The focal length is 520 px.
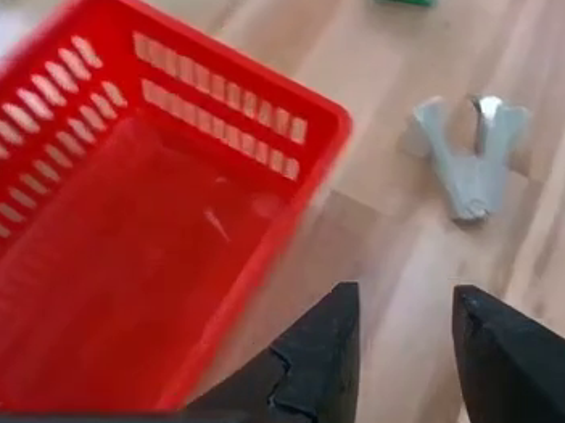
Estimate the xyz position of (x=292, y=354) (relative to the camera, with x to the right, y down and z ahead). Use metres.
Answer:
(0.002, 0.020, 0.074)

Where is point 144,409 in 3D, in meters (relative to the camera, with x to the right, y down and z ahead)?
(-0.051, 0.074, 0.203)

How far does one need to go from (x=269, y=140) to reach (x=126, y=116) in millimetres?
72

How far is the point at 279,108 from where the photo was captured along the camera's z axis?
200 mm

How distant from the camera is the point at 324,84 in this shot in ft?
0.861

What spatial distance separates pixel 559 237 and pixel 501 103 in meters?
0.076

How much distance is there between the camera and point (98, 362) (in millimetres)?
210

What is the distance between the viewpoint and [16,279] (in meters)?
0.222

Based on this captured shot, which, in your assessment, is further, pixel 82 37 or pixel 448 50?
pixel 448 50

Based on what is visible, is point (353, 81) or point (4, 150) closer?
point (4, 150)

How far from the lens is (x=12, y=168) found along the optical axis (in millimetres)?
212

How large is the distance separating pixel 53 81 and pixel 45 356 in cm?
10.4

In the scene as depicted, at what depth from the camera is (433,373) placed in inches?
8.12

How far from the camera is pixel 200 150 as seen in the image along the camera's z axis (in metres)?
0.243

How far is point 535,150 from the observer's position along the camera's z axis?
0.248 meters

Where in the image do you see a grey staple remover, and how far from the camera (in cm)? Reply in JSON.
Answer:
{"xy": [467, 158], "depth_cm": 24.6}

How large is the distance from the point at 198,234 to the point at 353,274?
0.223ft

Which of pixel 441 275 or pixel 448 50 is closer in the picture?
pixel 441 275
